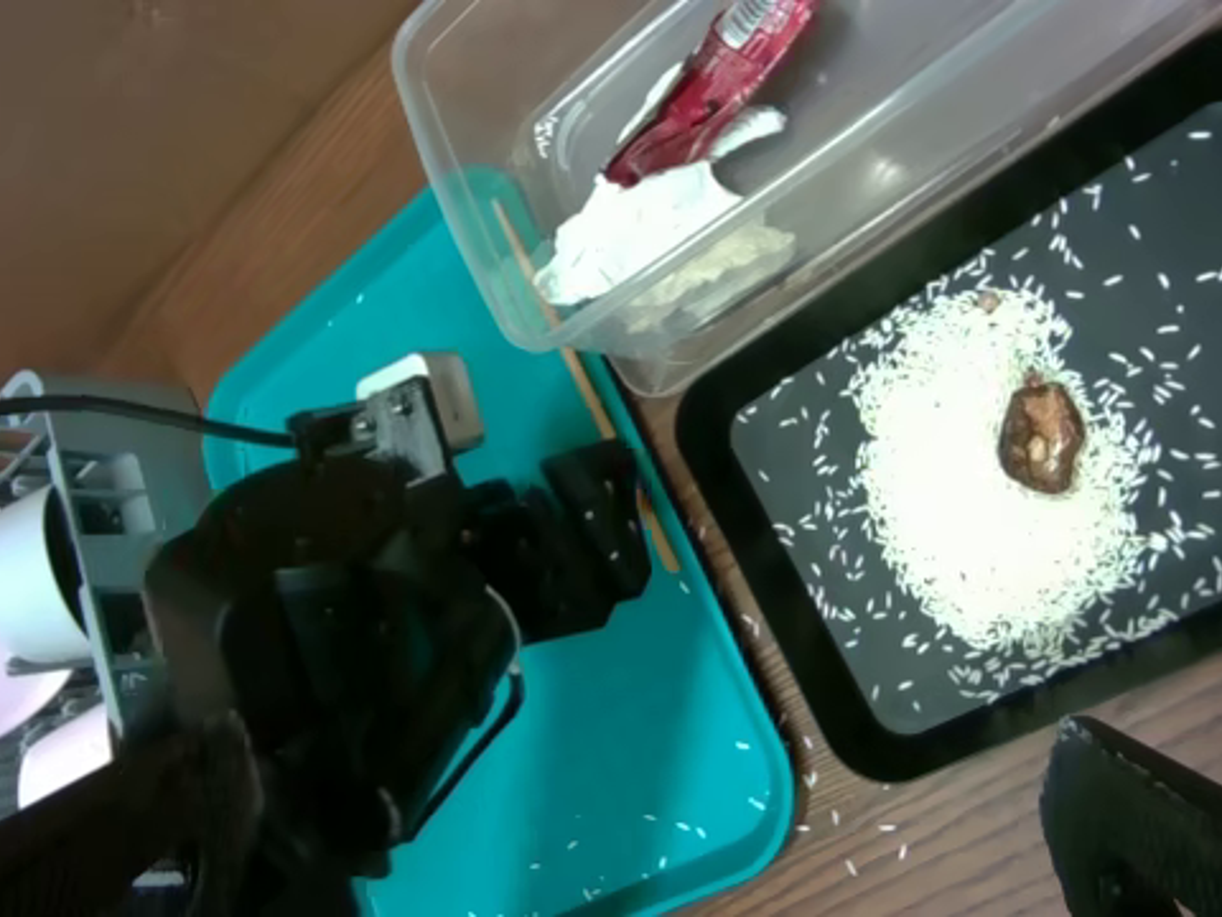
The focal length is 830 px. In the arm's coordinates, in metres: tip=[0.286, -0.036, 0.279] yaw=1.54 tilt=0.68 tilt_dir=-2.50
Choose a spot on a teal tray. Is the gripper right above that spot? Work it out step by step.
Teal tray: at (619, 811)
Spot straight below the gripper: (953, 594)
Error right in the image ≈ -0.160 m
Error up in the image ≈ -0.114 m
Image right, in the arm's axes = (cos(yaw), sin(yaw)) = (cos(1.54), sin(1.54)) = (0.031, 1.000)
Image up, in the arm's axes = (-sin(yaw), cos(yaw)) = (-1.000, 0.031)
Move = error right × image right + error up × image up = -0.160 × (0.031, 1.000) + (-0.114) × (-1.000, 0.031) = (0.109, -0.164) m
Target = tip + move = (0.286, -0.036) + (0.109, -0.164) = (0.395, -0.200) m
Distance to move = √(0.109² + (-0.164)²) = 0.197 m
Lined up (within 0.02 m)? 0.197 ≥ 0.02, so no
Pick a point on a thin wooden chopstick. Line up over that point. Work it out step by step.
Thin wooden chopstick: at (586, 385)
Spot straight below the gripper: (953, 594)
Error right in the image ≈ -0.179 m
Error up in the image ≈ 0.101 m
Image right, in the arm's axes = (cos(yaw), sin(yaw)) = (cos(1.54), sin(1.54)) = (0.031, 1.000)
Image up, in the arm's axes = (-sin(yaw), cos(yaw)) = (-1.000, 0.031)
Move = error right × image right + error up × image up = -0.179 × (0.031, 1.000) + 0.101 × (-1.000, 0.031) = (-0.107, -0.176) m
Target = tip + move = (0.286, -0.036) + (-0.107, -0.176) = (0.179, -0.212) m
Distance to move = √((-0.107)² + (-0.176)²) = 0.206 m
Already lined up (within 0.02 m)? 0.206 ≥ 0.02, so no
